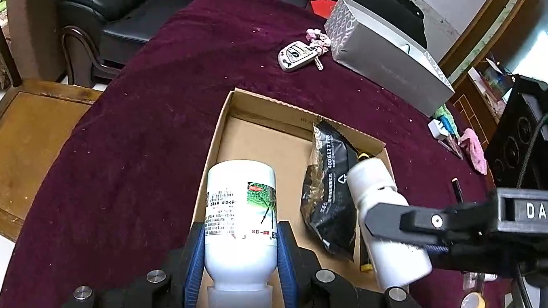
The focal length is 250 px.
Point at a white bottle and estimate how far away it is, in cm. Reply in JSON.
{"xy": [240, 190], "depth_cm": 11.2}
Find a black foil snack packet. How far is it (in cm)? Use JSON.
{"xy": [328, 208], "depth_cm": 20.7}
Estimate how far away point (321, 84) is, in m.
0.353
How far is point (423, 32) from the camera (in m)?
1.074
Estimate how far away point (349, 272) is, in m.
0.207
